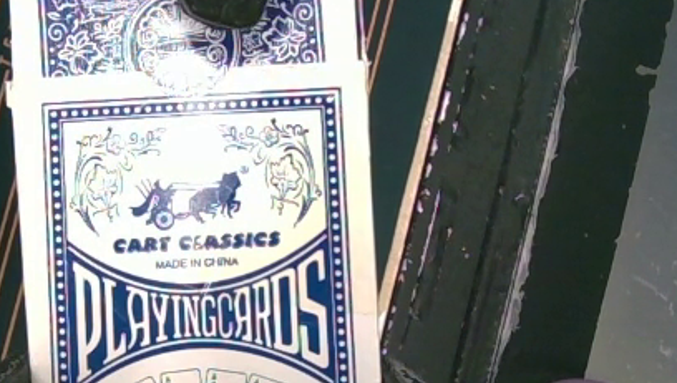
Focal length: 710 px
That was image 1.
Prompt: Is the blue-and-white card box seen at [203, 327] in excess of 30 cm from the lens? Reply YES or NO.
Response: NO

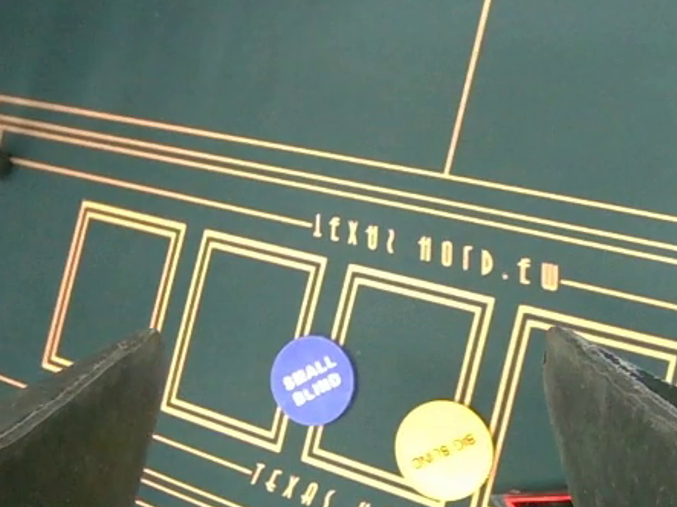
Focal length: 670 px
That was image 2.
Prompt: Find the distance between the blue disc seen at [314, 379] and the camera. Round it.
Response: 35 cm

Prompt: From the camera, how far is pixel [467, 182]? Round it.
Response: 34 cm

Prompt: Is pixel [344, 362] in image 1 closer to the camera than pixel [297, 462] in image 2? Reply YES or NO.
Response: YES

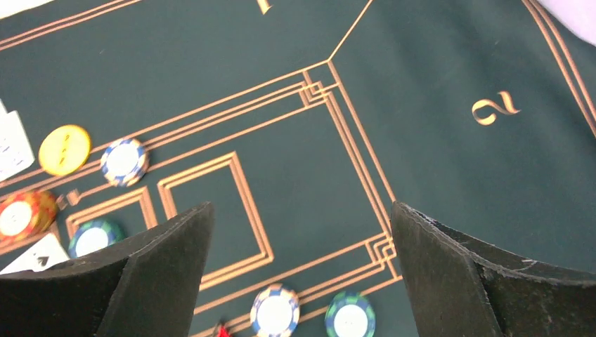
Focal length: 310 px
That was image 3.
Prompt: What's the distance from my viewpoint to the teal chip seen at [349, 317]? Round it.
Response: 25 cm

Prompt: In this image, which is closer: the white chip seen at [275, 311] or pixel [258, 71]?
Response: the white chip seen at [275, 311]

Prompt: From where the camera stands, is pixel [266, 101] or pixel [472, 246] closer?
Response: pixel [472, 246]

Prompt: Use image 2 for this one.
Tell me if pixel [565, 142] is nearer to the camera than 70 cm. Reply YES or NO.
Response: YES

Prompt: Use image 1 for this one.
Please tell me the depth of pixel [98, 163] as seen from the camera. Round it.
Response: 13 cm

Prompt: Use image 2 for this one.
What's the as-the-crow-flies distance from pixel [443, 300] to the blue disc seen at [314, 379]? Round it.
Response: 8 cm

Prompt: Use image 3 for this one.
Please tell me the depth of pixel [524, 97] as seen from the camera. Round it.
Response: 29 cm

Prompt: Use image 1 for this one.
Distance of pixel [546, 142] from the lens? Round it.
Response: 41 cm

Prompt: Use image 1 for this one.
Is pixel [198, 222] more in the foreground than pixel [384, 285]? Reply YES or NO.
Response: YES

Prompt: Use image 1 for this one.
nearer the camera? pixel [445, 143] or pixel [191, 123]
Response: pixel [191, 123]

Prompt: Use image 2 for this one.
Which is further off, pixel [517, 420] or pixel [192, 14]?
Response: pixel [192, 14]

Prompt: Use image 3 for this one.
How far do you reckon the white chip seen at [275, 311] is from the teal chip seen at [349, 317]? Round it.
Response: 6 cm

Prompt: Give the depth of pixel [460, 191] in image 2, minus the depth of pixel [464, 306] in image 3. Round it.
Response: 26 cm

